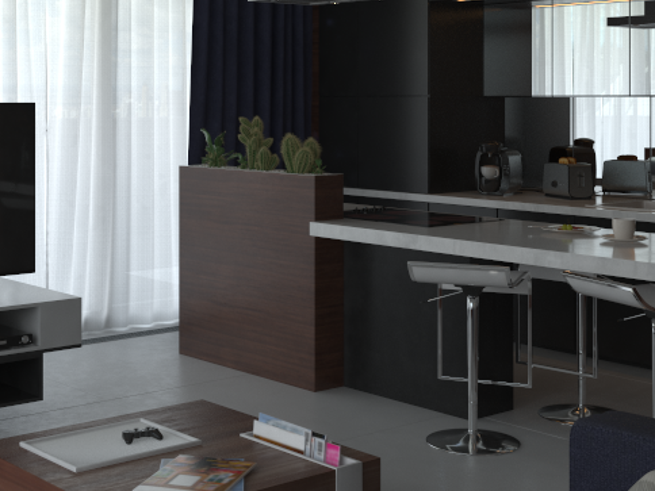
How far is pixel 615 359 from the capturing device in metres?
6.14

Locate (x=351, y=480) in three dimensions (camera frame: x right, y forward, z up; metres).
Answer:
(0.06, 3.25, -0.61)

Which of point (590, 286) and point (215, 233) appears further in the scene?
point (215, 233)

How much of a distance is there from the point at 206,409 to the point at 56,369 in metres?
2.21

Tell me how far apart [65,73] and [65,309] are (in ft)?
6.74

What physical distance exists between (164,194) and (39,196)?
0.82m

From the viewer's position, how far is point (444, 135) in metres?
6.95

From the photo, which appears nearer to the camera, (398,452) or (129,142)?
(398,452)

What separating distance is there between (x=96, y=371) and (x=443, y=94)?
2.57 metres

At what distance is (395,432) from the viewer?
4834mm

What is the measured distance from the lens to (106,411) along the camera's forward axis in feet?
16.6

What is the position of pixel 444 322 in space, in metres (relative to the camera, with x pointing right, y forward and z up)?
(0.48, 5.07, -0.31)

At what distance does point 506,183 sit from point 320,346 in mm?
1888

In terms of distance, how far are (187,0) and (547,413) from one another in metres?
3.25

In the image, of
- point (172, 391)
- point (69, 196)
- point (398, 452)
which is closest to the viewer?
point (398, 452)

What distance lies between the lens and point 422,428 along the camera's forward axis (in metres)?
4.90

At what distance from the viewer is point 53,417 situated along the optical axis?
495 centimetres

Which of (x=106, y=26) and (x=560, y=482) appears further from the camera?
(x=106, y=26)

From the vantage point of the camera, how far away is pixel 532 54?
6858mm

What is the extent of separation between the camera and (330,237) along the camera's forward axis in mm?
5234

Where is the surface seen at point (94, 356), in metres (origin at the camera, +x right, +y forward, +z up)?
(-1.18, 6.10, -0.56)

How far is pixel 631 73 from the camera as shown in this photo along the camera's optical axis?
6402 millimetres

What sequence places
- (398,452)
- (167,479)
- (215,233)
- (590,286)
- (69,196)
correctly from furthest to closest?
(69,196)
(215,233)
(398,452)
(590,286)
(167,479)
